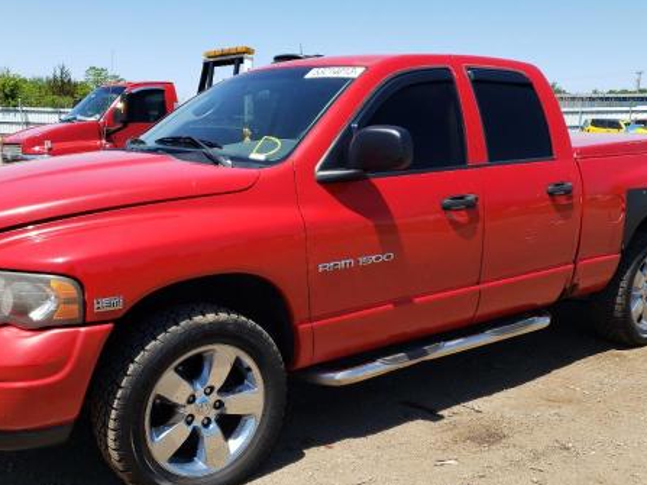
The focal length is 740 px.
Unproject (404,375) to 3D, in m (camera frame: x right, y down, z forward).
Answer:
(0.53, 0.87, 4.88)

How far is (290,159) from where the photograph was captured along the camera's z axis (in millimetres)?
3442

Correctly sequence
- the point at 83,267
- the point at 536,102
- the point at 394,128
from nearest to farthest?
1. the point at 83,267
2. the point at 394,128
3. the point at 536,102

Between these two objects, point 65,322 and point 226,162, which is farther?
point 226,162

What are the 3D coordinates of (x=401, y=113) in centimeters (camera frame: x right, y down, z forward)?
(41, -67, 394)

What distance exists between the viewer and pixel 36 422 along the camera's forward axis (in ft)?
9.06

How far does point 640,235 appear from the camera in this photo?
5.36 meters

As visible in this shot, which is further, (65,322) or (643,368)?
(643,368)

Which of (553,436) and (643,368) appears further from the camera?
(643,368)

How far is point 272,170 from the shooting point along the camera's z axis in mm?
3373

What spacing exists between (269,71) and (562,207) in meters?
1.92

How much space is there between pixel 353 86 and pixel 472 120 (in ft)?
2.69

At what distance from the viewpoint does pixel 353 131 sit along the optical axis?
11.9 feet

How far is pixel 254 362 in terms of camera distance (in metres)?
3.29

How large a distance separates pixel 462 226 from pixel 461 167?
33 centimetres

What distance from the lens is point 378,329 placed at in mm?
3751

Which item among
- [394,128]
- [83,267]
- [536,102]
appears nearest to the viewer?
[83,267]

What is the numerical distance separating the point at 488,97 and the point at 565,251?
1.06m

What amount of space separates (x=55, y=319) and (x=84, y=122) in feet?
34.2

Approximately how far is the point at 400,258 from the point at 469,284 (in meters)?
0.60

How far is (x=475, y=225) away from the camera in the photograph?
4056 millimetres

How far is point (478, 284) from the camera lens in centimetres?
417

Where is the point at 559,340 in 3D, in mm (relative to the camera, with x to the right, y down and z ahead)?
(1789, 749, 5706)
